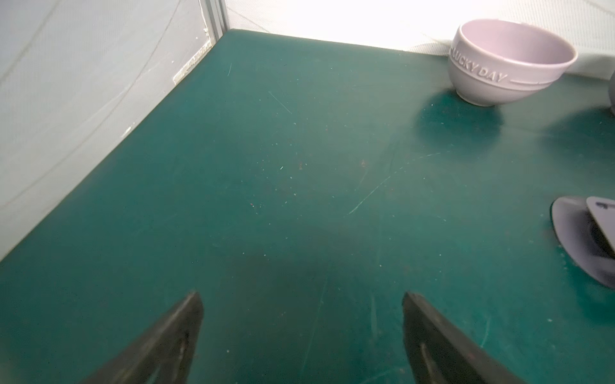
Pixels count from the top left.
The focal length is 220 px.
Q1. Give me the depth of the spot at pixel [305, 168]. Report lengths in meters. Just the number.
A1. 0.21

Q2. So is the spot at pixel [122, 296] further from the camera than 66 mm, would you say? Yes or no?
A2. Yes

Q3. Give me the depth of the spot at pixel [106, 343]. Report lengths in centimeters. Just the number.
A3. 13

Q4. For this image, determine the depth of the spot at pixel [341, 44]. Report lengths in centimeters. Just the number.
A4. 39

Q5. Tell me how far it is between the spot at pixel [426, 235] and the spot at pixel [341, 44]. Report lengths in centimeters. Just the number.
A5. 35

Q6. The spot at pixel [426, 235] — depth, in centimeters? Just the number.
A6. 17

